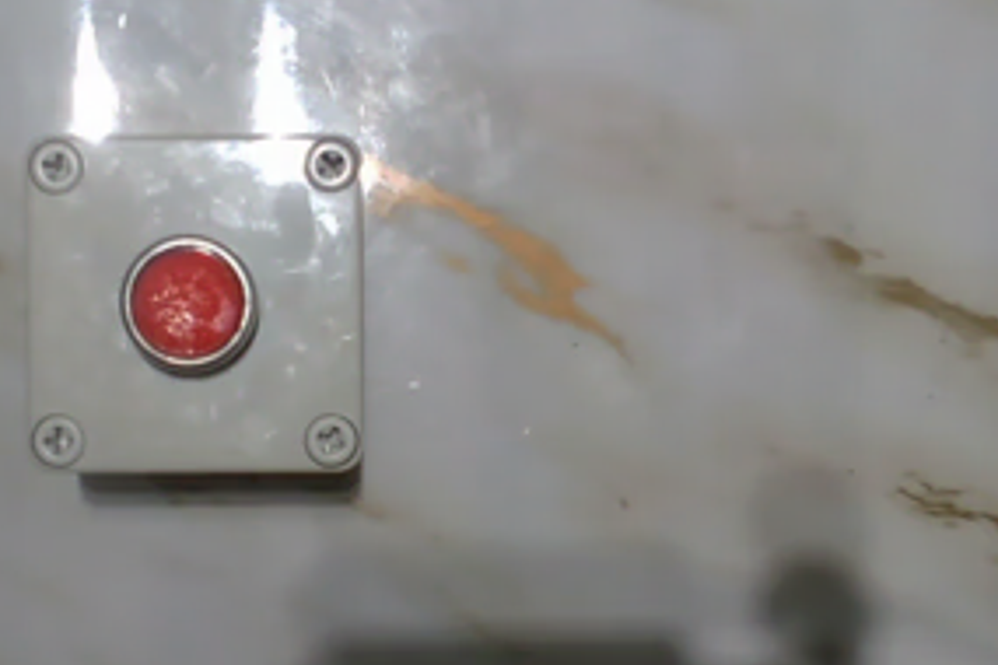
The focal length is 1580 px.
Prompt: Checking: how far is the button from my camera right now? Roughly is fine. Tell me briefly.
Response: It's 34 centimetres away.

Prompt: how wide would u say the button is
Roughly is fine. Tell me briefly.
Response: I'd estimate 3 centimetres.

